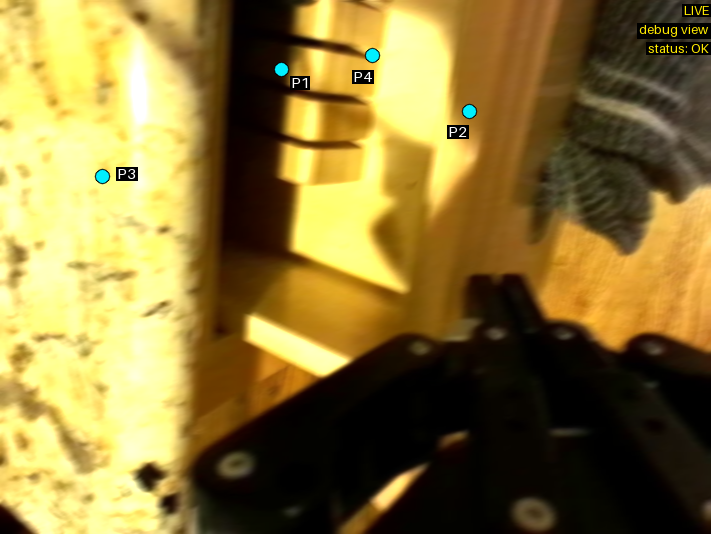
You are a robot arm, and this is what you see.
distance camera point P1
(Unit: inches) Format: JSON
{"value_in": 9.9}
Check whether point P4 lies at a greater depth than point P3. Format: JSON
{"value": true}
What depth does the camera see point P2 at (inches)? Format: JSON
{"value_in": 6.3}
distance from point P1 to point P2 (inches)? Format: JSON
{"value_in": 4.8}
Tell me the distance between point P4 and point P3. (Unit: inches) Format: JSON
{"value_in": 5.5}
